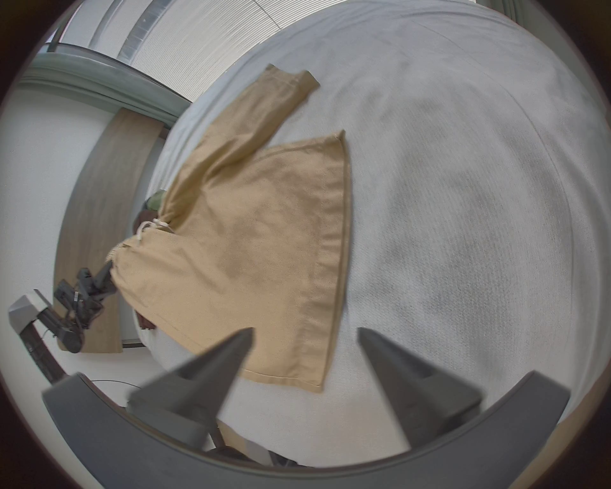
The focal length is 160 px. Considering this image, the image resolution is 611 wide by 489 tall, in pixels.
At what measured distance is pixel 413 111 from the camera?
4.17 inches

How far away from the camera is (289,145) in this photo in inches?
7.01

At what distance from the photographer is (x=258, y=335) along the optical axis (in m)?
0.159

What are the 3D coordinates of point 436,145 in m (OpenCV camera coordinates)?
(0.104, -0.078, 0.095)

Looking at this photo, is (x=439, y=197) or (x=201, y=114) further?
(x=201, y=114)

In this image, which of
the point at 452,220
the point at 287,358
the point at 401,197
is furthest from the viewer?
the point at 287,358

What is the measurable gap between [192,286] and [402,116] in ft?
1.145

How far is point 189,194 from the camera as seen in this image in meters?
0.273

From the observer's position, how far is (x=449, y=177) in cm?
9.0

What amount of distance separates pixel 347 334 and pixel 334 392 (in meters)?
0.056

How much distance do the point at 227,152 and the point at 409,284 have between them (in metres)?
0.298

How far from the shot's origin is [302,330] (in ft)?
0.445

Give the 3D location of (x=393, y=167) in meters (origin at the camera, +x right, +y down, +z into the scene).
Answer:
(0.070, -0.062, 0.115)

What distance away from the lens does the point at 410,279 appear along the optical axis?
10.0 cm

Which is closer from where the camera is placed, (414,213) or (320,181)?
(414,213)

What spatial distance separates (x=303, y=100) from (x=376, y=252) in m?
0.217

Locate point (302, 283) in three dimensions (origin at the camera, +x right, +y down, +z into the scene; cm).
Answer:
(-0.2, 3.4, 14.2)

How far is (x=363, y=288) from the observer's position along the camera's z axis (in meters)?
0.117

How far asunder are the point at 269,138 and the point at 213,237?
0.163 meters

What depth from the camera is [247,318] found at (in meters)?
0.171

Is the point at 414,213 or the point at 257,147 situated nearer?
the point at 414,213

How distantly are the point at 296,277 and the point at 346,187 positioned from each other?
0.297 feet

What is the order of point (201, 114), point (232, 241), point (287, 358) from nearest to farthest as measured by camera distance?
point (287, 358), point (232, 241), point (201, 114)
